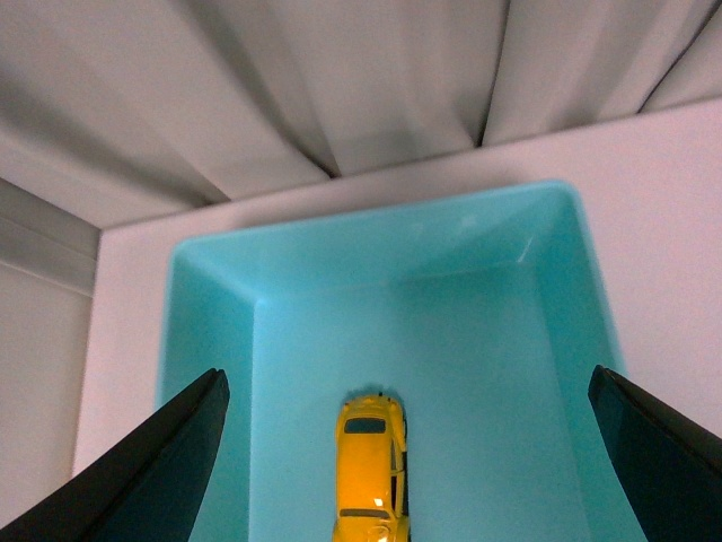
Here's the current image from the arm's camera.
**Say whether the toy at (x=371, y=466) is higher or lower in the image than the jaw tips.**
Lower.

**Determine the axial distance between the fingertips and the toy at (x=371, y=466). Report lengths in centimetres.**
10.1 centimetres.

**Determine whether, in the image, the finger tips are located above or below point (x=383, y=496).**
Above.

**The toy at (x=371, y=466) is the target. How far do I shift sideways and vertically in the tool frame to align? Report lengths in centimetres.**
Left: 0.2 centimetres, down: 16.6 centimetres.

